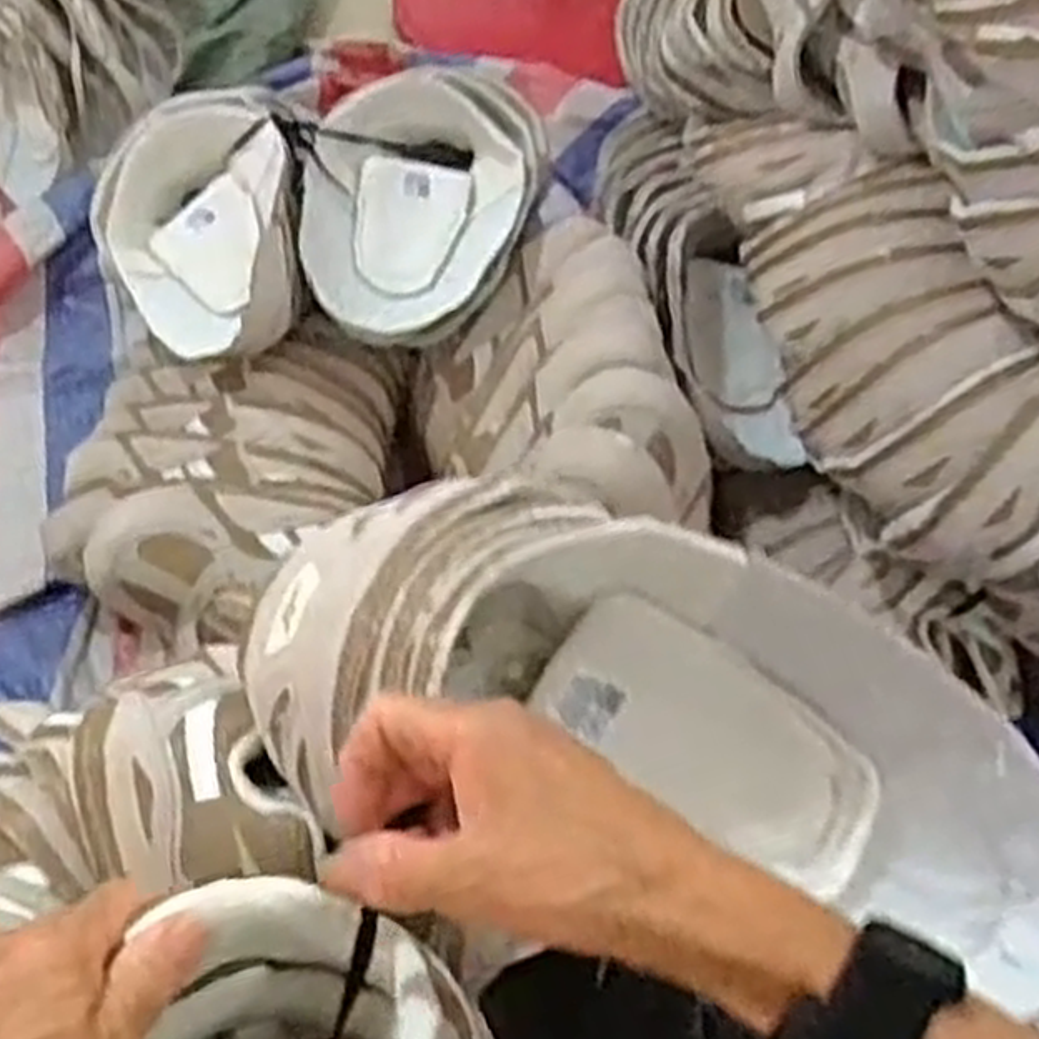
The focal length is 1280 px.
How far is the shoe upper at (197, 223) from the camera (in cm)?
98.6
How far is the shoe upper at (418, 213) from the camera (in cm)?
98.8
